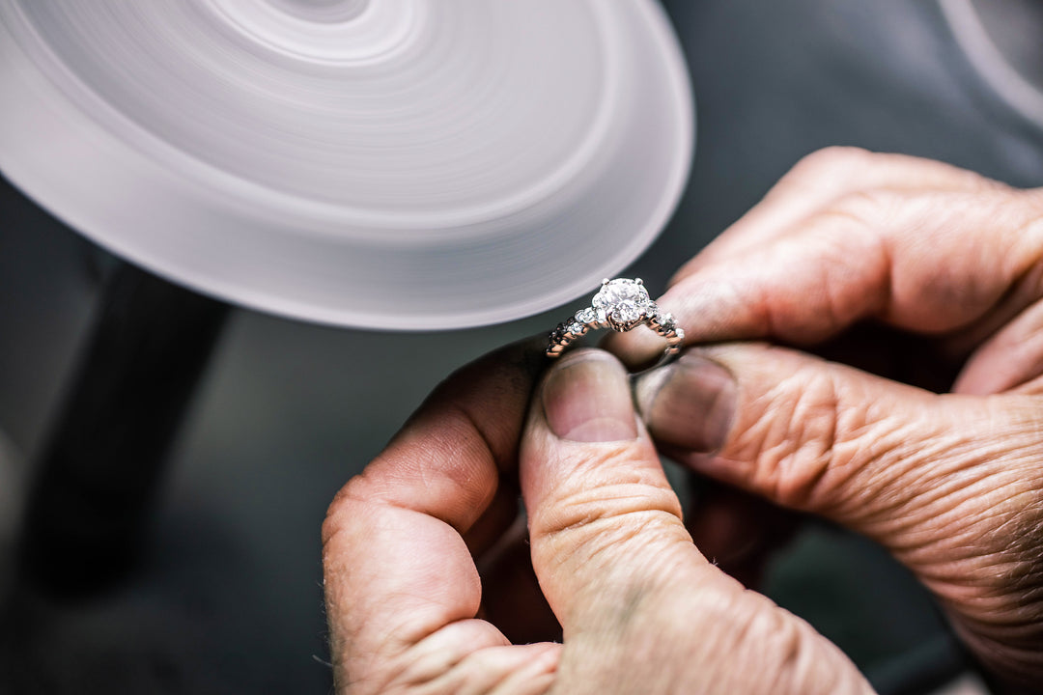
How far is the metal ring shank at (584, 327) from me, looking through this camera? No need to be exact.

around 15 centimetres

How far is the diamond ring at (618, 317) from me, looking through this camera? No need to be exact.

around 14 centimetres

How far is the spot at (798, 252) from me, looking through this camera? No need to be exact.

around 17 centimetres

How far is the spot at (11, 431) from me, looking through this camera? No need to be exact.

around 19 centimetres

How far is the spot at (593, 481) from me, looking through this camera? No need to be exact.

around 15 centimetres

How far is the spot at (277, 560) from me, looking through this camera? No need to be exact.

around 19 centimetres

